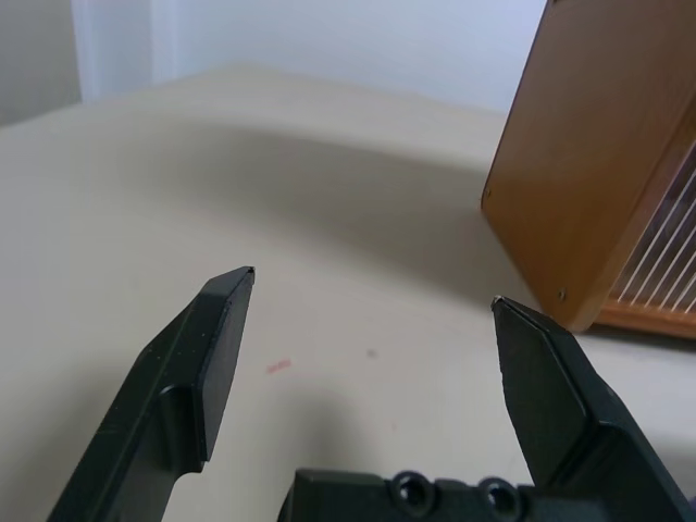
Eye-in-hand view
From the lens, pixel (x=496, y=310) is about 10.7 cm away.
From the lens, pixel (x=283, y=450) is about 13.6 cm away.
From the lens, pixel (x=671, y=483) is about 6.1 cm away.
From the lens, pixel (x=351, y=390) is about 16.2 cm away.
